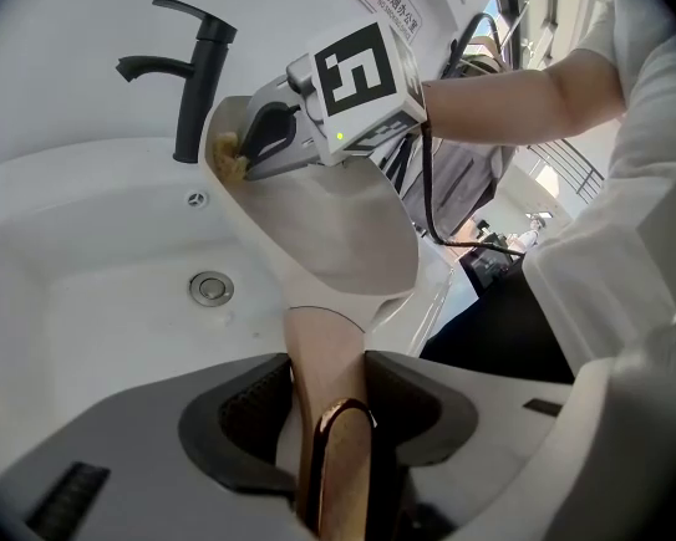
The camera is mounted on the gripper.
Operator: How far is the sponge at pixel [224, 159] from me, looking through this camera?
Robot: Its depth is about 15.5 cm.
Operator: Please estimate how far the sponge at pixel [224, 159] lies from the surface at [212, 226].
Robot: 11.2 cm or so.
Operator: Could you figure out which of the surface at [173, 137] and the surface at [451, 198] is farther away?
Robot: It's the surface at [451, 198].
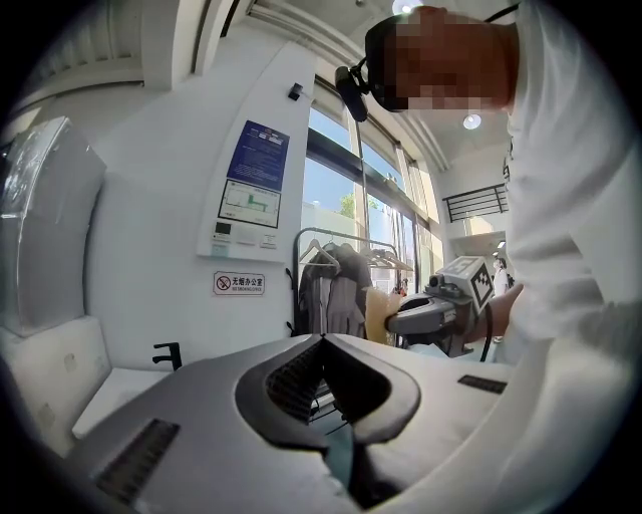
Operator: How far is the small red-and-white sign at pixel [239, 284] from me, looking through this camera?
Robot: Its depth is about 68.4 cm.
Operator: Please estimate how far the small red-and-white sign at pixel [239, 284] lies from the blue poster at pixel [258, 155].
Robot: 72.5 cm or so.
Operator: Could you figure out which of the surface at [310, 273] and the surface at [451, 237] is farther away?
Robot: It's the surface at [451, 237].
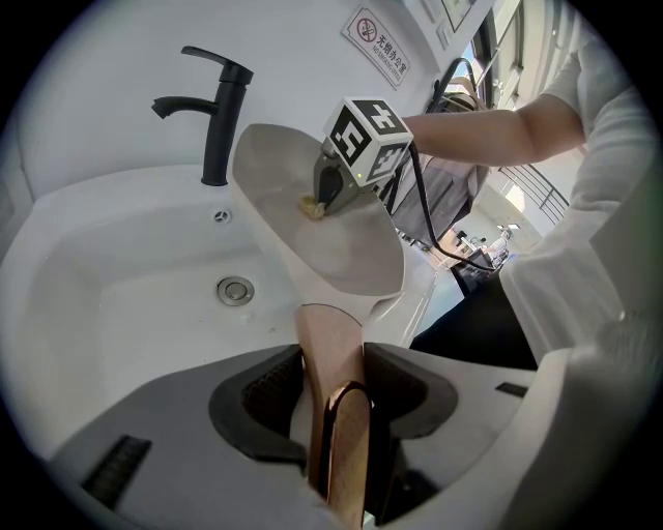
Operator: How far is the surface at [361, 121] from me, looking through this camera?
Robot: Its depth is about 11.9 cm.
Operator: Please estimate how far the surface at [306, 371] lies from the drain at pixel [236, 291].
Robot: 19.7 cm or so.
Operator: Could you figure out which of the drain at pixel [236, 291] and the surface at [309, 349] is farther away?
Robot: It's the drain at pixel [236, 291].
